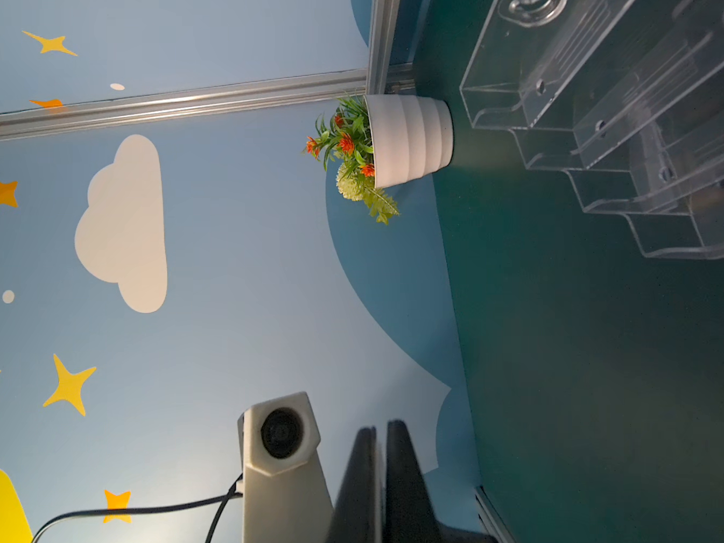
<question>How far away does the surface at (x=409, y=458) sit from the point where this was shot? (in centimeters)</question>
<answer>8.3 centimeters from the camera.</answer>
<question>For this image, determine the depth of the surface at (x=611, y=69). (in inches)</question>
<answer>The depth is 5.2 inches.</answer>
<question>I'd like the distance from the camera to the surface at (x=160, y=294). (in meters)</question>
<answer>I'd estimate 0.683 meters.</answer>
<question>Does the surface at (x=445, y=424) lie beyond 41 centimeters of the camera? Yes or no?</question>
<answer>yes</answer>
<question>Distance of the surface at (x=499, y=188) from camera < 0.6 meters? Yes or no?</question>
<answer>yes</answer>
